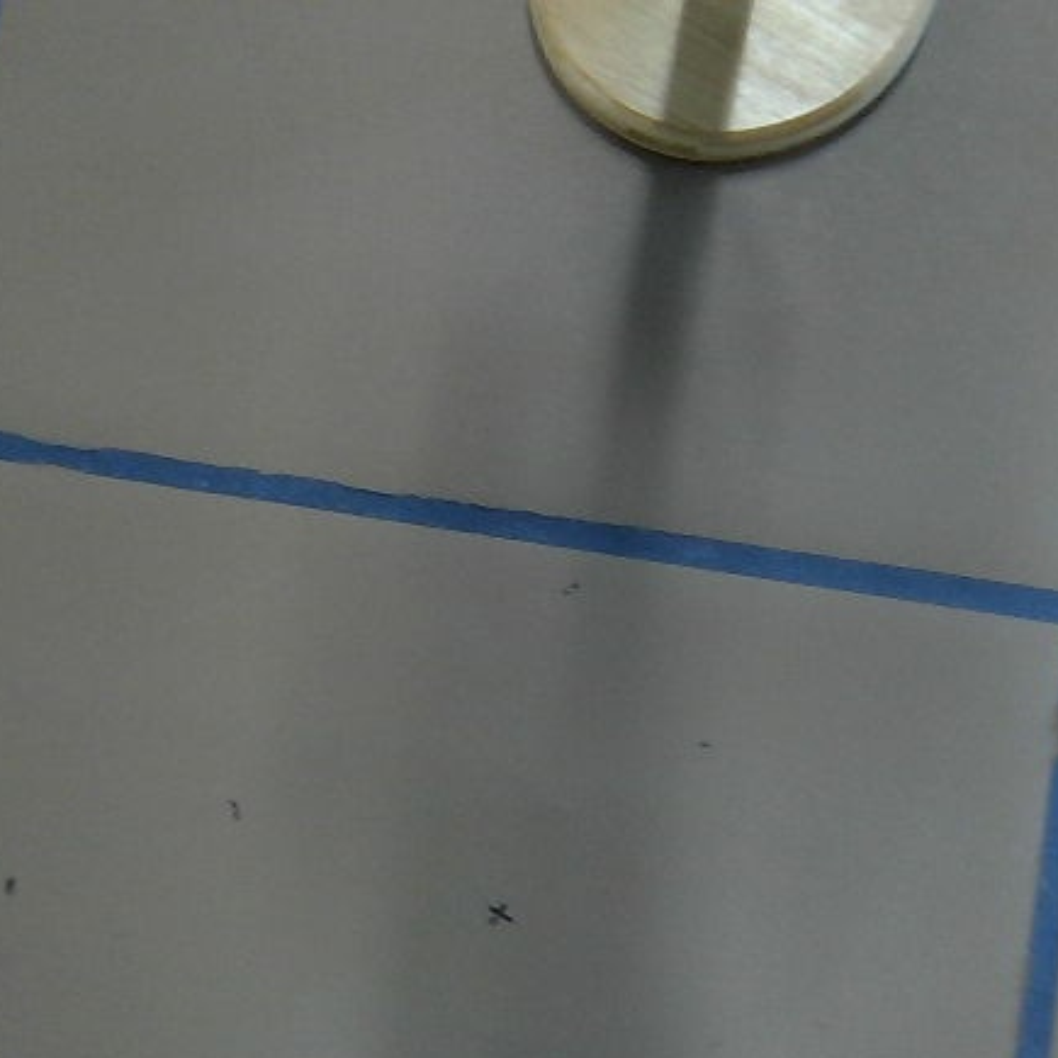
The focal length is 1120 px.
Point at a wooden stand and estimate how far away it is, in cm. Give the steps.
Location: (728, 69)
Opposite edges: (558, 80), (893, 80)
Apparent span = 893 − 558 = 335 px
Actual span ≈ 10.7 cm
Depth = focal length × actual span ÷ apparent span = 1120 × 10.7 ÷ 335 = 35.8 cm
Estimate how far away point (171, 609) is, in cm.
38.0
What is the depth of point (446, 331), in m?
0.376
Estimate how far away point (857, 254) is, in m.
0.362
